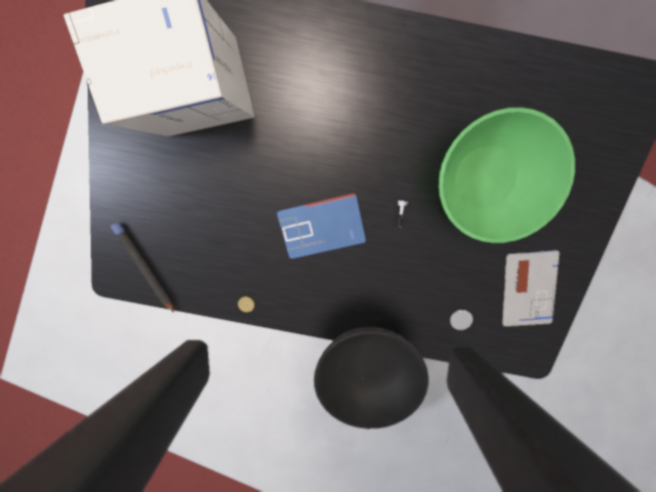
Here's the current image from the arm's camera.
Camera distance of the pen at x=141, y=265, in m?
0.327 metres
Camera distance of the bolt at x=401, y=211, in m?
0.303 metres
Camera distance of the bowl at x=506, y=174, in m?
0.292 metres
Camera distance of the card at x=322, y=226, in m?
0.316 metres
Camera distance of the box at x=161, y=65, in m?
0.204 metres
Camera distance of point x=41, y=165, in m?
1.054 metres
